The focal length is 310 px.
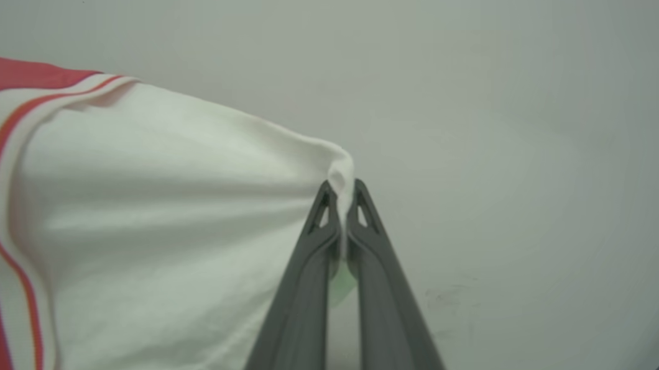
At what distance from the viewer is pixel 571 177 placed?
1.532 ft

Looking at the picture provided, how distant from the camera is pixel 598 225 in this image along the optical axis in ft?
1.63

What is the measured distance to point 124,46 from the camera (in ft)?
1.37

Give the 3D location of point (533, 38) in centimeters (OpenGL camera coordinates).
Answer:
(28.3, 20.4, -39.5)

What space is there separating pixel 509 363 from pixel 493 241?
0.32m

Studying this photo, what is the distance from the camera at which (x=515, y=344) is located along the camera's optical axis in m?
0.61

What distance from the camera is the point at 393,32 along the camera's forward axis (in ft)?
1.32

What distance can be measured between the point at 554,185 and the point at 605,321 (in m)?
0.35

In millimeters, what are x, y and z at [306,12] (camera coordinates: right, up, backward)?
(-31, 234, -398)

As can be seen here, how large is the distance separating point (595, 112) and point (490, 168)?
17.3 centimetres

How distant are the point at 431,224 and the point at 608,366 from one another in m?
0.57

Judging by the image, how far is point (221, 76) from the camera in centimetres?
43.1

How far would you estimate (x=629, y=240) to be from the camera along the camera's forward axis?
1.652 feet

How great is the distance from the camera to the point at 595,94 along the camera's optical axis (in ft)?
1.36

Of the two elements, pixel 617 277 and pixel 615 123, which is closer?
pixel 615 123

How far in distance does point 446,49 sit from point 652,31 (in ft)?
0.90

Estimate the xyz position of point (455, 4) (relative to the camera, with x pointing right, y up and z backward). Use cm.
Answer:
(16.9, 24.3, -38.5)

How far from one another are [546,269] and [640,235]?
171 millimetres

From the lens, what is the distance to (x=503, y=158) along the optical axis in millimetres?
461

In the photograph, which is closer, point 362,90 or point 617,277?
point 362,90
